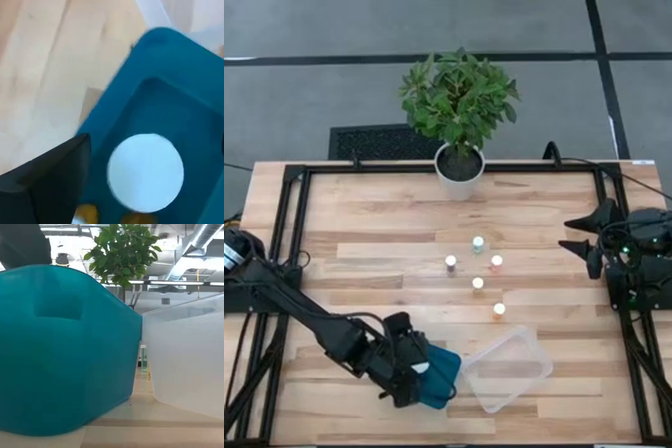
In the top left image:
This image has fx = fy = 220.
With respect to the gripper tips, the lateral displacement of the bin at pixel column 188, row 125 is 4.0 centimeters right.
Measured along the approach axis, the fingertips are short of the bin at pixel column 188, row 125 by 9.3 centimeters.
